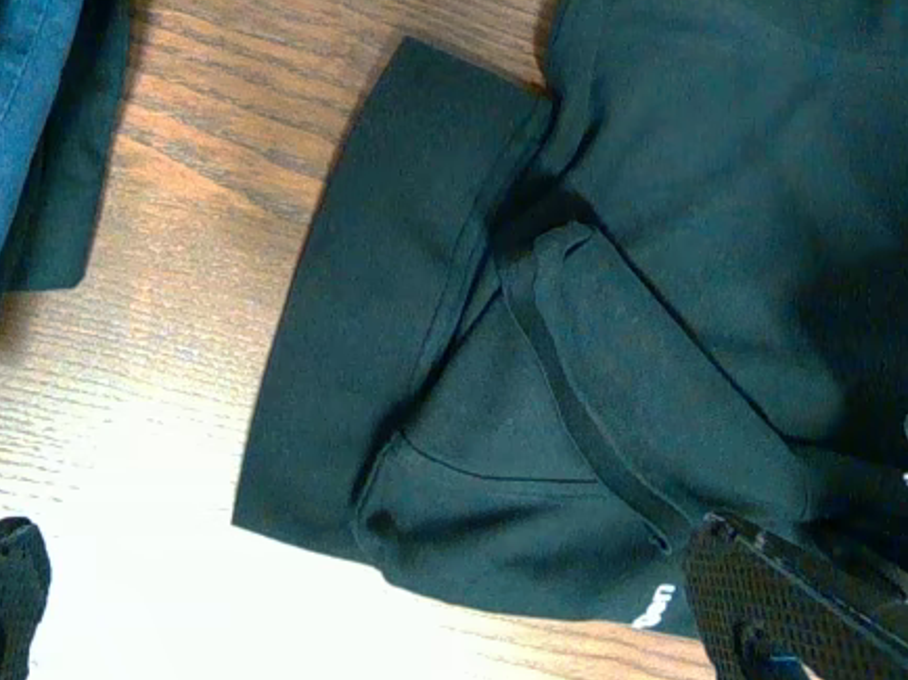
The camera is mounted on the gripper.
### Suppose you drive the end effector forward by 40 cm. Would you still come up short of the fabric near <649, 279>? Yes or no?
no

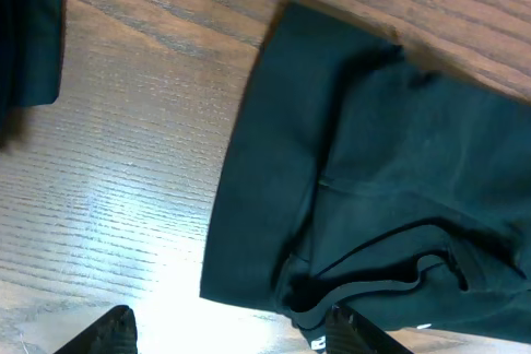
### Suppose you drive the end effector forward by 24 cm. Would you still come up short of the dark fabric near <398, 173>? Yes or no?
no

